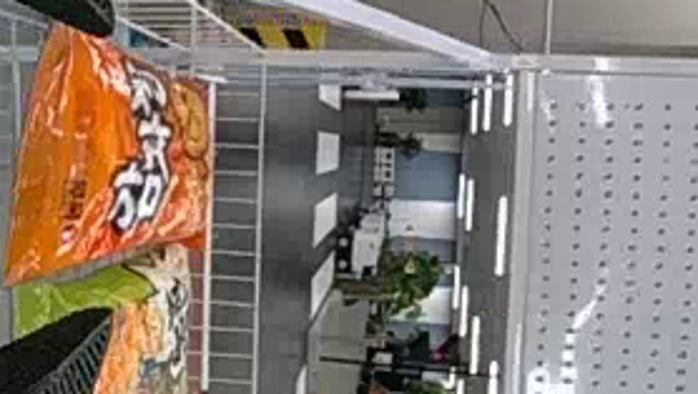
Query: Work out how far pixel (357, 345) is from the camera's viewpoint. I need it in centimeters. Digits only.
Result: 759.0
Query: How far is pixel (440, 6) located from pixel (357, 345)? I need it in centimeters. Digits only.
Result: 618.5
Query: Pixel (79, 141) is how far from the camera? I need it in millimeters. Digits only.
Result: 324
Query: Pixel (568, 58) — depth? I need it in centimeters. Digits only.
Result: 50.2
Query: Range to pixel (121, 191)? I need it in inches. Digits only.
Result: 14.2
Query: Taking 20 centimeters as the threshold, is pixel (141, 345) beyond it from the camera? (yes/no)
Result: Yes.
